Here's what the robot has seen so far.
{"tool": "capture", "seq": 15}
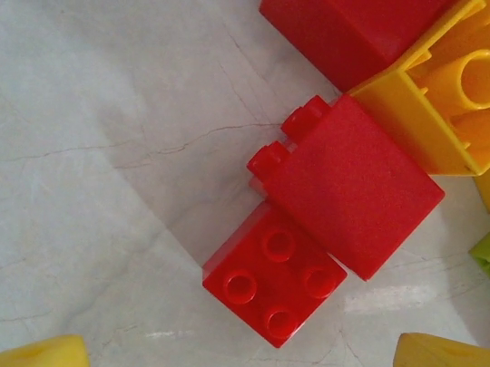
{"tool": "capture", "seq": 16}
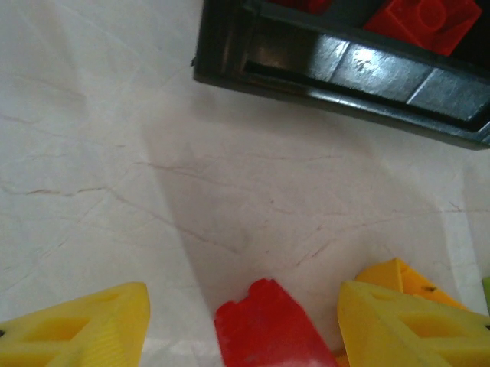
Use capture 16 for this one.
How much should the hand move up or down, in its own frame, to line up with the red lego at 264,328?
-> 14 millimeters down
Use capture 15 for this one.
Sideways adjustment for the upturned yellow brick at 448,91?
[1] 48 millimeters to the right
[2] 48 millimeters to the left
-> 1
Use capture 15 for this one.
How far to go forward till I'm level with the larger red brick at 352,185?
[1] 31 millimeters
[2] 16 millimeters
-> 2
